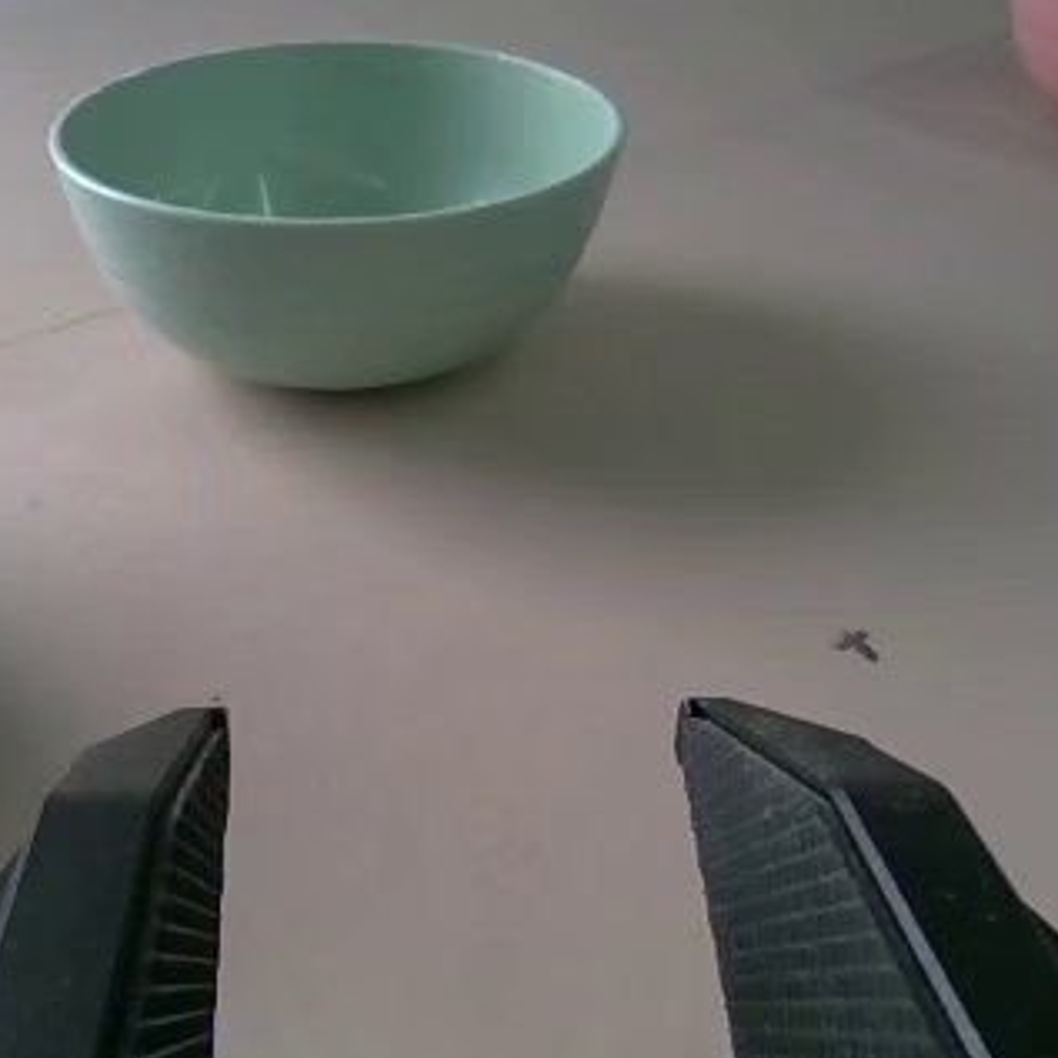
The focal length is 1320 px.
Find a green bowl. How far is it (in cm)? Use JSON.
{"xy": [415, 251], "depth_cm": 27.4}
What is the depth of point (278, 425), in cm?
32.1
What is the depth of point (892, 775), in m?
0.078
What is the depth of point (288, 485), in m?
0.299
